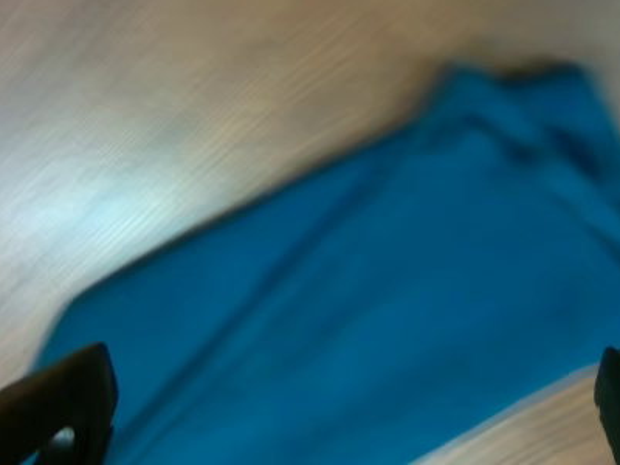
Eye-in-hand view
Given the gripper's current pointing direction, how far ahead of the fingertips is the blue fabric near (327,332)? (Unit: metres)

0.131m

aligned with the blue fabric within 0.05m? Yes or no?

No

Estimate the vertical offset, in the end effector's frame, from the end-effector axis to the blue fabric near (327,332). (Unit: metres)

Down by 0.105m

